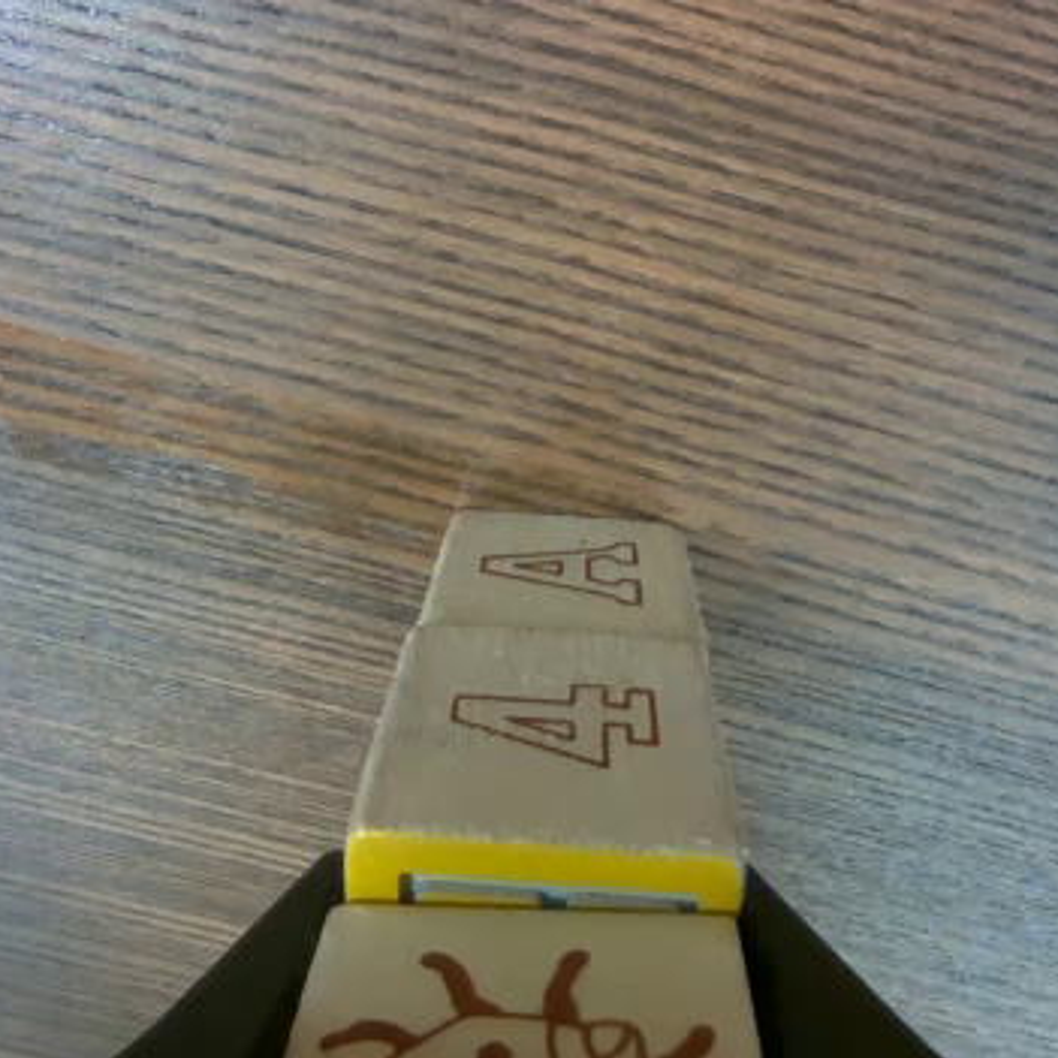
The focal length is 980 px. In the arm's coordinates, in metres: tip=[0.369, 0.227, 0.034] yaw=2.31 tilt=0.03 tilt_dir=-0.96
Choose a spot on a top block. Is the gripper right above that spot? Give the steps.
Top block: at (574, 574)
Spot straight below the gripper: (542, 660)
Offset right in the picture ≈ 0.004 m
Offset up in the picture ≈ 0.022 m
Picture right, in the arm's axes = (cos(yaw), sin(yaw)) = (cos(2.31), sin(2.31)) = (-0.674, 0.739)
Picture up, in the arm's axes = (-sin(yaw), cos(yaw)) = (-0.739, -0.674)
Move = offset right · picture right + offset up · picture up = 0.004 · (-0.674, 0.739) + 0.022 · (-0.739, -0.674) = (-0.019, -0.012) m
Target = tip + move = (0.369, 0.227) + (-0.019, -0.012) = (0.350, 0.215) m
Length of the move = √((-0.019)² + (-0.012)²) = 0.022 m
Lined up (within 0.02 m)? 0.022 ≥ 0.02, so no
